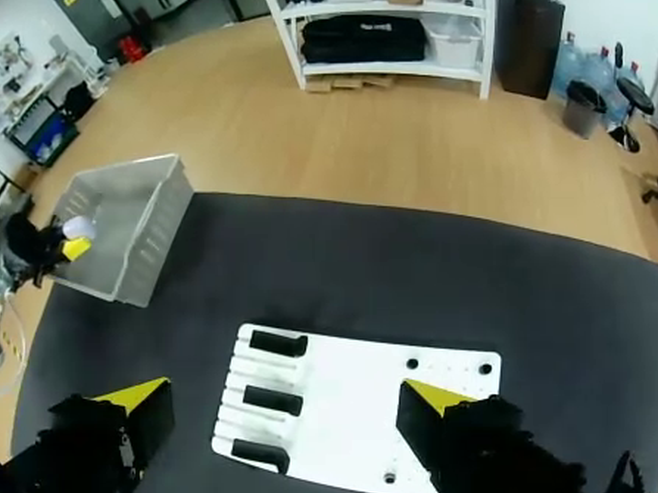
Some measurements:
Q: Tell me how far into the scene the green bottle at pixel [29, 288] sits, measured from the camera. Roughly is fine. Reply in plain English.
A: The camera can't see the green bottle from here.
